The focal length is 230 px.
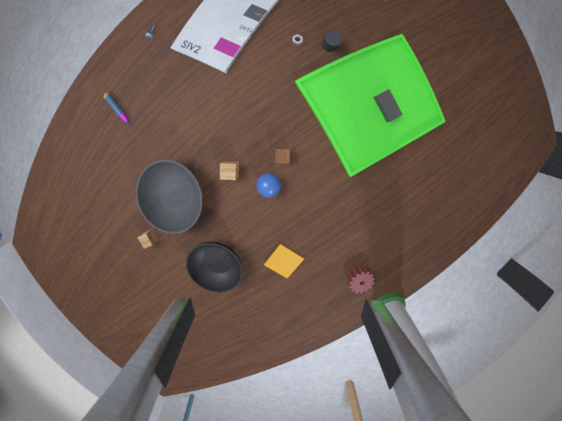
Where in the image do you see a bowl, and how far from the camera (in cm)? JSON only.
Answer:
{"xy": [169, 196], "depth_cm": 39.9}

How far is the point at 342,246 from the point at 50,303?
3.407ft

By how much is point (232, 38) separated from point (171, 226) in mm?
350

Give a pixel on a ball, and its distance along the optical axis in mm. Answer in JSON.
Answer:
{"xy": [269, 185], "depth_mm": 358}

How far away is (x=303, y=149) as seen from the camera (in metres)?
0.379

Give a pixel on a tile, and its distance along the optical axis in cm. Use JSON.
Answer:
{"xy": [284, 260], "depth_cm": 44.1}

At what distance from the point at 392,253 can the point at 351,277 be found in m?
0.102

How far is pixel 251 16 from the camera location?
0.292m

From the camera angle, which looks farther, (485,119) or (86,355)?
(86,355)

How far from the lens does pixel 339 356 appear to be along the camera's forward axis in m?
1.589

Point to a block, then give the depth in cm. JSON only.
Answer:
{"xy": [228, 170], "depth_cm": 36.3}

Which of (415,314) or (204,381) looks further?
(415,314)

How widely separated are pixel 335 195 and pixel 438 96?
29.2cm

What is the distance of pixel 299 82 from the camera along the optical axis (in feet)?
1.092

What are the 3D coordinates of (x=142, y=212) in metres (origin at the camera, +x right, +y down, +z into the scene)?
(-0.251, 0.004, 0.370)

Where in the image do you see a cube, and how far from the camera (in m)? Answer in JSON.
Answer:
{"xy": [282, 155], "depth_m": 0.360}

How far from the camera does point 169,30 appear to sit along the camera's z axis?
0.985 feet

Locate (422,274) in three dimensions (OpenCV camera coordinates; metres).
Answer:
(0.338, 0.154, 0.466)

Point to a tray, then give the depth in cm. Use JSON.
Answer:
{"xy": [357, 109], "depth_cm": 35.2}

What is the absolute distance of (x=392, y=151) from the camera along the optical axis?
0.368 metres

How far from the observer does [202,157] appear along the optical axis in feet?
1.250

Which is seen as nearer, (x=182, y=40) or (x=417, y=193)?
(x=182, y=40)

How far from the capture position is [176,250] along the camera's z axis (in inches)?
17.30
